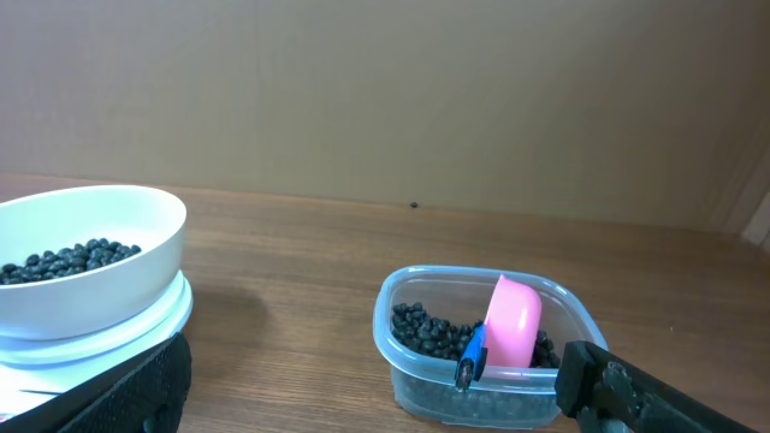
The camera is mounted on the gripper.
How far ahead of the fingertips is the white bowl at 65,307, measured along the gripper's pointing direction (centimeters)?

Around 13.3 centimeters forward.

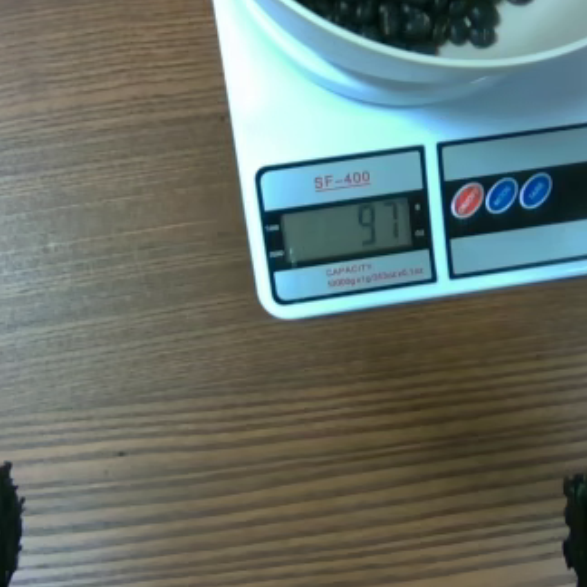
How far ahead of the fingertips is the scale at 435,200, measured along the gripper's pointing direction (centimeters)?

Around 16.1 centimeters forward.

